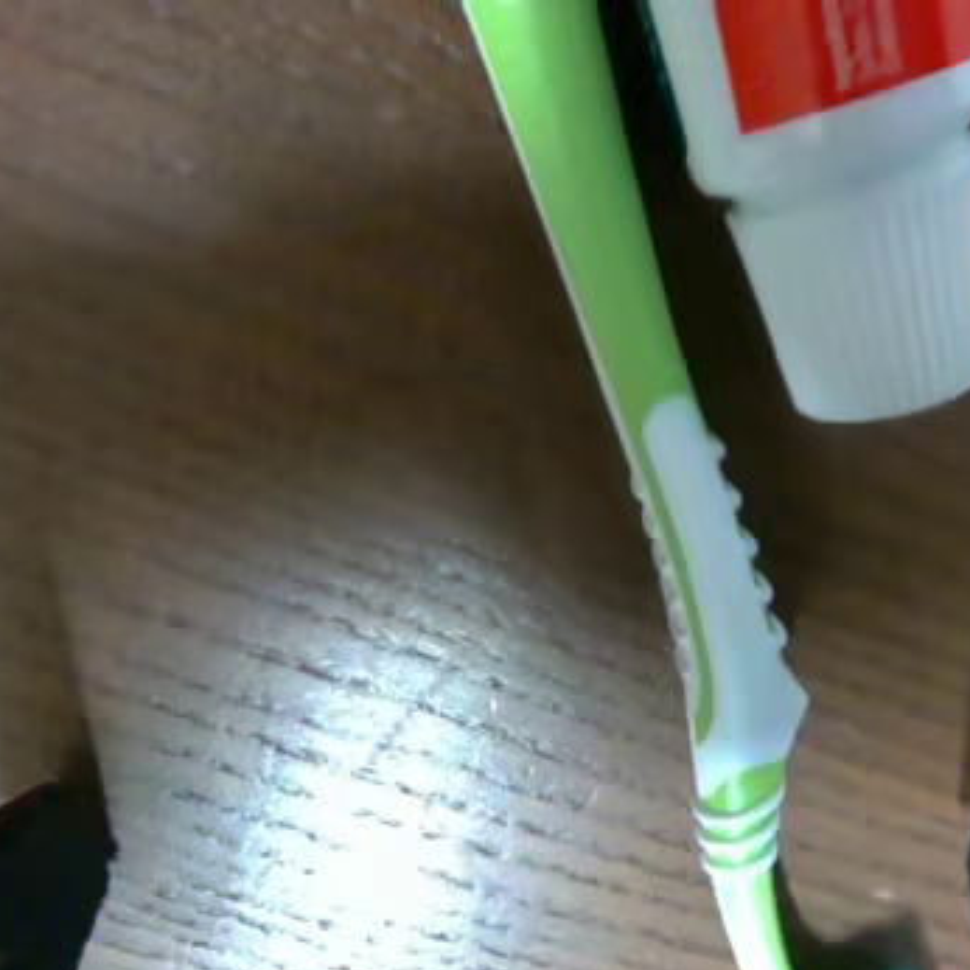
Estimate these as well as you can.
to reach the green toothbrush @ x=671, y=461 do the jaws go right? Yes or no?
Yes
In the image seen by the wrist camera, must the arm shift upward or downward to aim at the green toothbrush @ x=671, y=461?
Up
